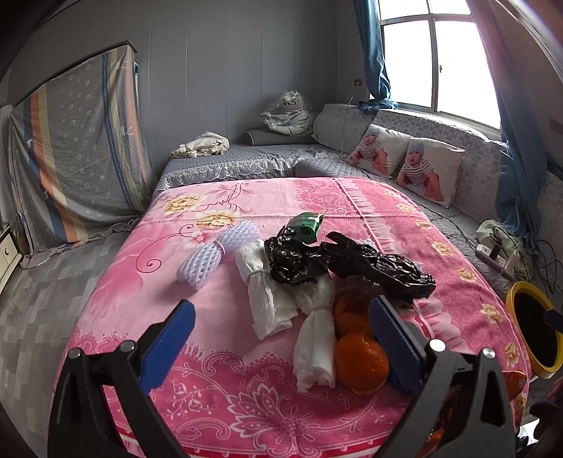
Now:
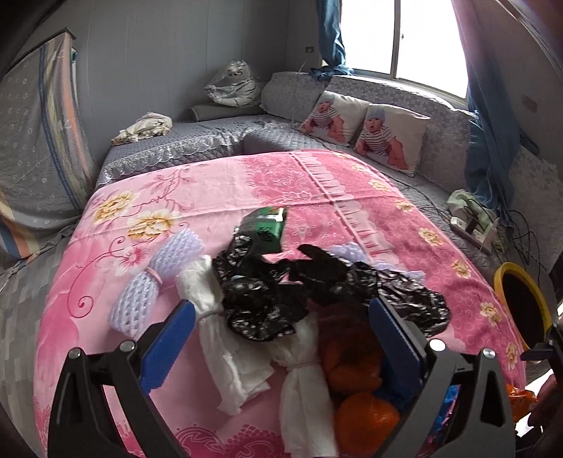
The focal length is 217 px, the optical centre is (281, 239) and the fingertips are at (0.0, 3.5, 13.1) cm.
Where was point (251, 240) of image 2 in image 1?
[295, 231]
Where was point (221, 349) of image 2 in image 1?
[263, 287]
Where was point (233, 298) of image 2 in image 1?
[278, 258]
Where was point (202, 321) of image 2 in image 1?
[252, 276]
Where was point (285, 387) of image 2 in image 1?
[303, 326]
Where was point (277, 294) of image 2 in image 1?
[308, 264]
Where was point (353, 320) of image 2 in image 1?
[361, 291]
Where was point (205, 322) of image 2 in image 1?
[255, 275]
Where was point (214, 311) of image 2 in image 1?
[262, 270]
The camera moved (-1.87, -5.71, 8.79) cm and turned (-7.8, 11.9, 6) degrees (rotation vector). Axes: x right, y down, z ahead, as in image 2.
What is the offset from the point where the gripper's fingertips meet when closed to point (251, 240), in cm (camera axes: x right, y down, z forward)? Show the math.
Same point in image 1: (295, 231)
Lens distortion: small
With the camera's turn undone = (295, 231) rotated by (7.8, -11.9, -6) degrees = (247, 202)
Parallax in y = 202 − 240 = -38 px
Pixels from centre = 202 − 239 = -37 px
Depth = (focal length × move down − pixels from centre × move ahead) / parallax = (217 × (-5.71) − (-37) × 8.79) / (-38) = (-1239.07 − (-325.23)) / (-38) = -913.84 / (-38) = 24.0 cm
Right of the camera = (x − centre x) × depth / focal length = (251 − 281) × 24.0 / 217 = -3.3 cm
Down from the camera = (y − centre y) × depth / focal length = (240 − 239) × 24.0 / 217 = 0.1 cm
From the fingertips = (right, down, depth) − fingertips = (-3.3, 0.1, 24.0) − (0.0, 3.5, 13.1) = (-3.3, -3.4, 10.9) cm
Between the fingers? no
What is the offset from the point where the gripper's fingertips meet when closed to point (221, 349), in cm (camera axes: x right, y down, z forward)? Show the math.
Same point in image 1: (263, 287)
Lens distortion: too large to triangulate
Estimated depth ≈ 14.3 cm
Right of the camera ≈ -4.5 cm
Down from the camera ≈ 8.2 cm
From the fingertips = (right, down, depth) − fingertips = (-4.5, 8.2, 14.3) − (0.0, 3.5, 13.1) = (-4.5, 4.7, 1.2) cm
Between the fingers? no
